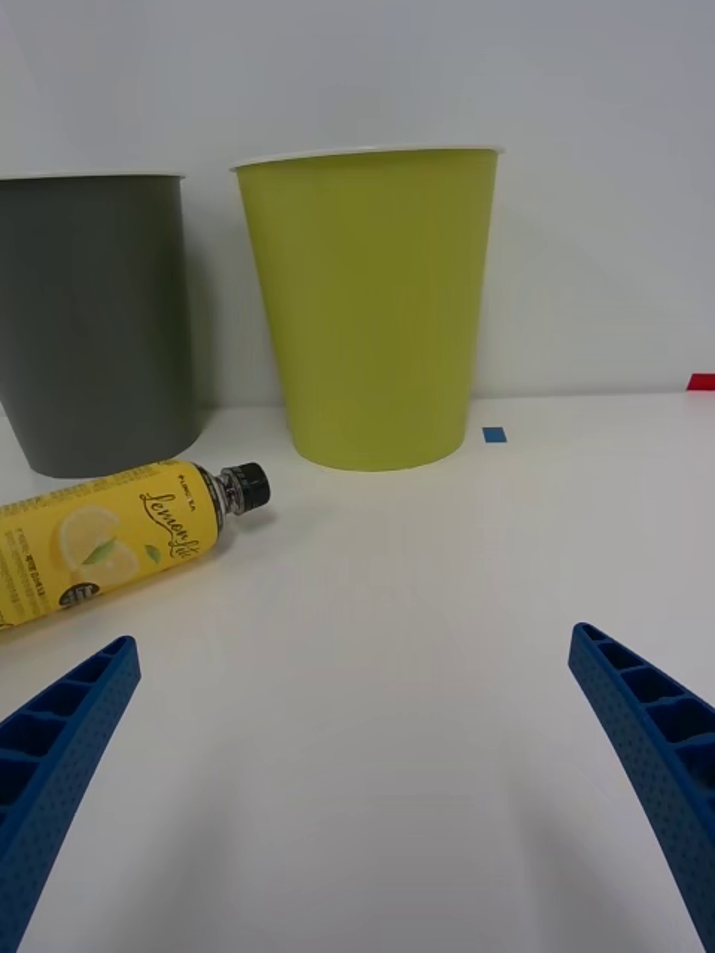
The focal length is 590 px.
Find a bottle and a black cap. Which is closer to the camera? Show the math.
Bottle: at (55, 551), depth ≈ 30.2 cm
Black cap: at (253, 484), depth ≈ 38.0 cm
Comparison: 30.2 < 38.0
Closer to the camera: bottle
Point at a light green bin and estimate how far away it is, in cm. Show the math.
Location: (371, 295)
Endpoints: (366, 150), (393, 468)
Size in the image = sqrt((393 - 366)^2 + (468 - 150)^2) = 319 px
True size ≈ 22.9 cm
Depth = focal length * true size / size in the image = 590 * 22.9 / 319 = 42.4 cm
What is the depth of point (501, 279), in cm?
57.7
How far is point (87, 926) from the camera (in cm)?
18.3
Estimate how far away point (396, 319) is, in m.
0.419
